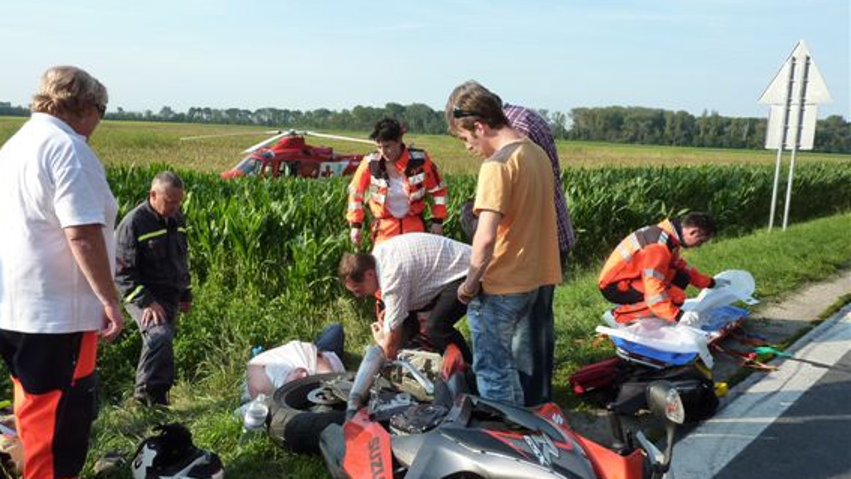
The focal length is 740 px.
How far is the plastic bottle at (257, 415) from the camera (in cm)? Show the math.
Edges: (259, 395), (259, 430)
Physical span ~ 20.6 cm
Span in the image = 430 - 395 = 35 px
Distance from the camera = focal length * physical span / span in the image = 740 * 20.6 / 35 = 435.5 cm
